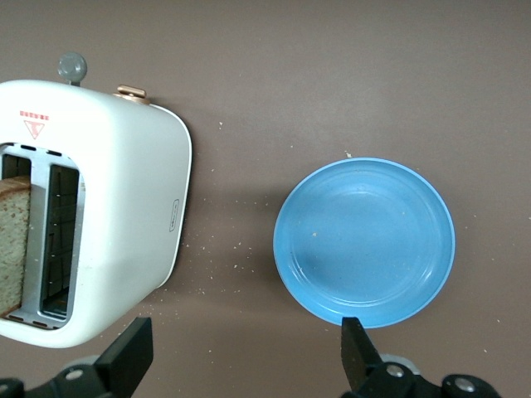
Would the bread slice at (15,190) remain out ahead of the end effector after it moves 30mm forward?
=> yes
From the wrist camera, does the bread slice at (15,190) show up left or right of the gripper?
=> left
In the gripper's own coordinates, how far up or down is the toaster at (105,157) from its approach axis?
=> up 89mm
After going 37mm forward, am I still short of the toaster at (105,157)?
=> yes
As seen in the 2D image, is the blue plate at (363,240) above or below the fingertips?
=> above
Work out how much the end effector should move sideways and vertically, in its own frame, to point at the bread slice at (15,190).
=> left 183mm, up 65mm
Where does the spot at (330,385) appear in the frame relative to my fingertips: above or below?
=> below
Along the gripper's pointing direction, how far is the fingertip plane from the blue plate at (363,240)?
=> approx. 216mm
